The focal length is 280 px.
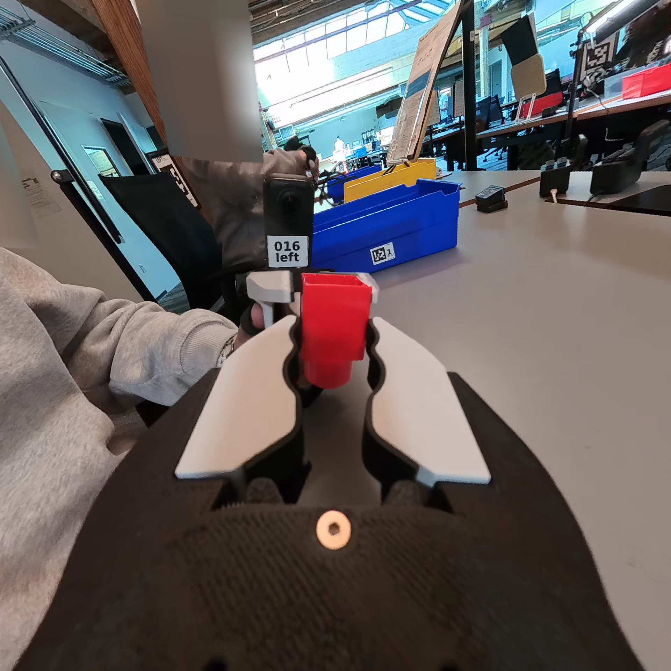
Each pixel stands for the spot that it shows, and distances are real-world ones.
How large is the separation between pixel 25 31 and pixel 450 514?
5.338 meters

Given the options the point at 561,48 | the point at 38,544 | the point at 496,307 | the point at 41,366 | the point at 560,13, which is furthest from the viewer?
the point at 560,13

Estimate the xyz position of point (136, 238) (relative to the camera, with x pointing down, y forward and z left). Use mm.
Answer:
(-1322, 3823, 2698)

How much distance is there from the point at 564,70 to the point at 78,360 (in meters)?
6.626

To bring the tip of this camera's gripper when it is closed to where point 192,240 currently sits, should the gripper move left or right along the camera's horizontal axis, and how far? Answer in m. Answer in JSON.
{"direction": "left", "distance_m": 0.597}

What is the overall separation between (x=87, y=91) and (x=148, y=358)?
5638 millimetres

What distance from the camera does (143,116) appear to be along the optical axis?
4.681 metres

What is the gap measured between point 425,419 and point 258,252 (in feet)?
3.600

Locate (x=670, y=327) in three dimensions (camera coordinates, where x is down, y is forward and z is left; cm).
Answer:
(-0.7, 23.2, -27.6)

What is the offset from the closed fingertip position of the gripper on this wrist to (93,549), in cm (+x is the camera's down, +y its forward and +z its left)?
(4.5, -9.5, 4.3)

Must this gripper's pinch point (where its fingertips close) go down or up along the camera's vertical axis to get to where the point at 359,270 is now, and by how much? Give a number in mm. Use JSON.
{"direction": "up", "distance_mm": 110}

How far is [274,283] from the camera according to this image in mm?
149

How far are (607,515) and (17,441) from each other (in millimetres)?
412

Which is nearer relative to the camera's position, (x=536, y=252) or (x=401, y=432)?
(x=401, y=432)

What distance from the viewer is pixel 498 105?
4459mm

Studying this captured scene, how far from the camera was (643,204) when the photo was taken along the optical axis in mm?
427

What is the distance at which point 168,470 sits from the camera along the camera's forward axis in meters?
0.063

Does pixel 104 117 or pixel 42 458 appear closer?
pixel 42 458

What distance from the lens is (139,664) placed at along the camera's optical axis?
0.121 feet

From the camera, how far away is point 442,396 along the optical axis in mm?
85

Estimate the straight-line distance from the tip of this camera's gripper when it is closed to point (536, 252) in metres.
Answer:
0.405

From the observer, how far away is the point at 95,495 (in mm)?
235

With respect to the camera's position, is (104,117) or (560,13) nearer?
(104,117)

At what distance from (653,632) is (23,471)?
38.5 cm

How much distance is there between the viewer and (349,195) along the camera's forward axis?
883 mm

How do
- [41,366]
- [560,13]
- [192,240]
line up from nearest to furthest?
[41,366] → [192,240] → [560,13]

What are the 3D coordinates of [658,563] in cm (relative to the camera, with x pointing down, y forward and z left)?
(10.4, 12.9, -14.8)
